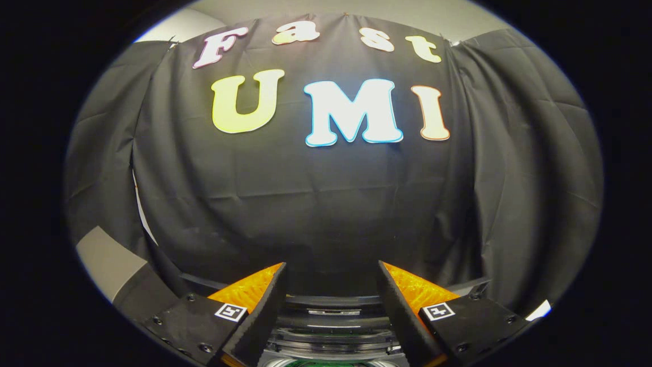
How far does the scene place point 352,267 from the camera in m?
0.718

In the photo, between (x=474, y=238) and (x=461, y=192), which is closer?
(x=474, y=238)

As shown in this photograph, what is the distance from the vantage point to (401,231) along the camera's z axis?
707 mm

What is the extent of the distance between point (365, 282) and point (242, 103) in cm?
105.5

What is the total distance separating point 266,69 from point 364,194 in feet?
2.459

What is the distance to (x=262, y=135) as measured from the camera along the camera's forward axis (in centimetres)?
66.8

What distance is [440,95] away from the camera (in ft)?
2.136

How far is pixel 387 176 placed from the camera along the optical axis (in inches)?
26.54

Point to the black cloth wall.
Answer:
(331, 208)

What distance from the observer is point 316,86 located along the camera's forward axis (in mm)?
639

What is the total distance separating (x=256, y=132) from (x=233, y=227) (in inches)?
17.74

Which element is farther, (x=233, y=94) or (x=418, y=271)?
(x=418, y=271)

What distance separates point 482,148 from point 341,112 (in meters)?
0.616

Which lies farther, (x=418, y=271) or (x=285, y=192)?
(x=418, y=271)

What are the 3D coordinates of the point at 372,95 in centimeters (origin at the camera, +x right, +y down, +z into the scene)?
(17.6, -40.1, 63.9)

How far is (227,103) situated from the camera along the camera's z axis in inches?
25.20

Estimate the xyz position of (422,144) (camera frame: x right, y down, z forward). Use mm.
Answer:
(391, -188, 669)

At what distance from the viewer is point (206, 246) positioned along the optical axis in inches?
27.16
